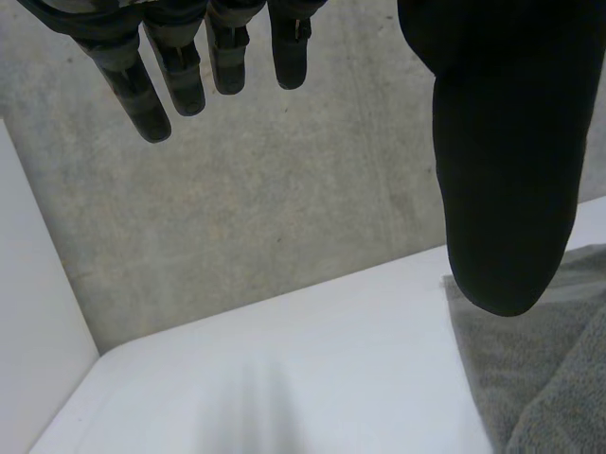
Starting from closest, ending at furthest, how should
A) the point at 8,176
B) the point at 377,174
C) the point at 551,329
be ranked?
the point at 551,329 → the point at 8,176 → the point at 377,174

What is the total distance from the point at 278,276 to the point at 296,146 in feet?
0.777

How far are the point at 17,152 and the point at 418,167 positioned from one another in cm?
67.3

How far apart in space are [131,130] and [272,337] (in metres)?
0.399

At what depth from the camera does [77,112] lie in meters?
0.582

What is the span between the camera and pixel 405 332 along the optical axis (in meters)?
0.470

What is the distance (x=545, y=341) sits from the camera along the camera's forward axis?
0.362m

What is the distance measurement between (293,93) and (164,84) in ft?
0.685

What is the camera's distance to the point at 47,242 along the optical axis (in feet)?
1.915

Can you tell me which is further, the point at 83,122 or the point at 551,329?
the point at 83,122

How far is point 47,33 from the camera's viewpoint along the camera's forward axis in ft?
1.833

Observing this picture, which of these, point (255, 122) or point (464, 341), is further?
point (255, 122)

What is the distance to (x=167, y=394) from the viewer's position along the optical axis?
1.542ft

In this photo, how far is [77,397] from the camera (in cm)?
51.4

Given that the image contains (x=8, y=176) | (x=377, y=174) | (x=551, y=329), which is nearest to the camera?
(x=551, y=329)

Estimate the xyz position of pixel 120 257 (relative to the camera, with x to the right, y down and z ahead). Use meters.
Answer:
(-0.313, 0.047, 0.632)

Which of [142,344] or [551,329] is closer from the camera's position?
[551,329]

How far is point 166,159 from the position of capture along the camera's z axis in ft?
2.021

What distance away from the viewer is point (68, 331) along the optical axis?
0.574 meters

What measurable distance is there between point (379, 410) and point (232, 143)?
46.3 cm

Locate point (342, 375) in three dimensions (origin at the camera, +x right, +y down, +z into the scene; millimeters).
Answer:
(44, 166, 421)

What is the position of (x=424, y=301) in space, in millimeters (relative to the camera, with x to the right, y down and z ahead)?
(173, 102, 532)

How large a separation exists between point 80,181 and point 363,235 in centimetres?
49.1
